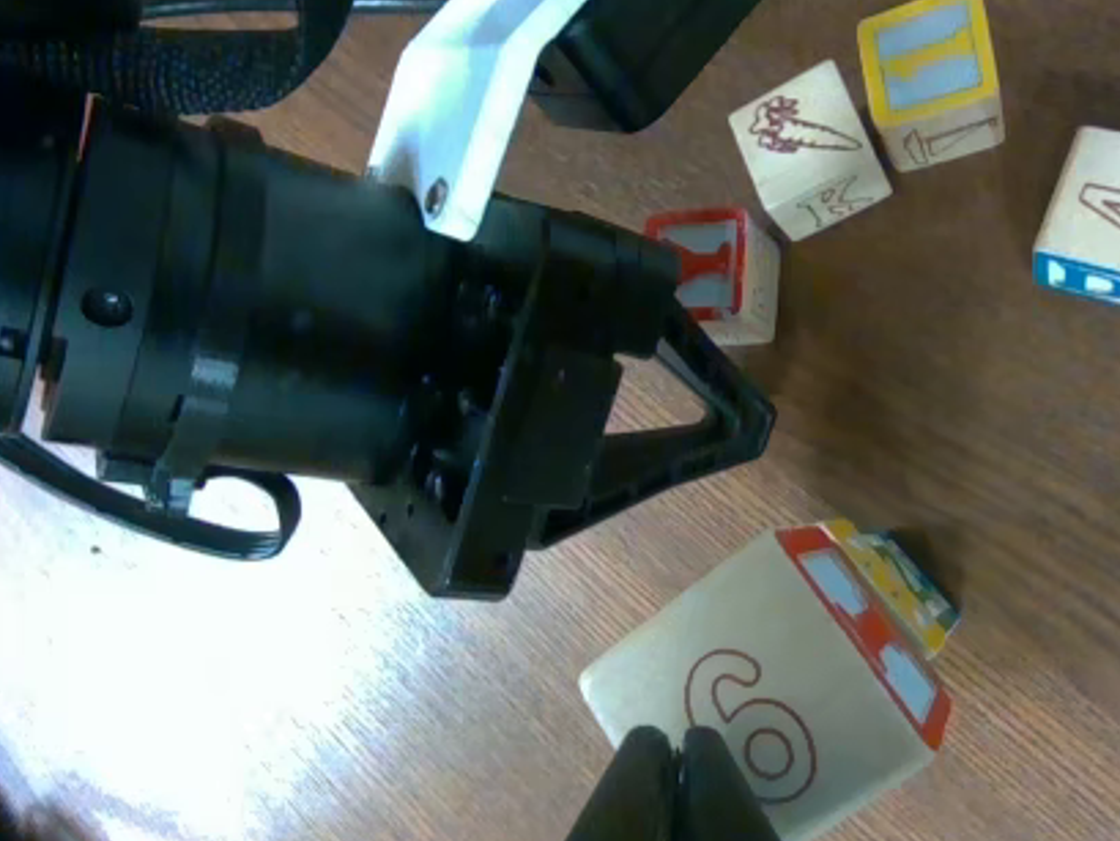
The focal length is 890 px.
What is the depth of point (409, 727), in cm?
29.5
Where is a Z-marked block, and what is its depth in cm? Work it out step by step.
Position in the image: (929, 56)
Edge pixels: (870, 94), (995, 63)
Size in pixels = sqrt((995 - 870)^2 + (94 - 63)^2) = 129 px
Actual size ≈ 3.0 cm
Depth = focal length * actual size / size in pixels = 890 * 3.0 / 129 = 20.7 cm
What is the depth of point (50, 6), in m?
0.107
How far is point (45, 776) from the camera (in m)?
0.362
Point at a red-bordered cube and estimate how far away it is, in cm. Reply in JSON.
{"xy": [727, 289], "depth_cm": 23.1}
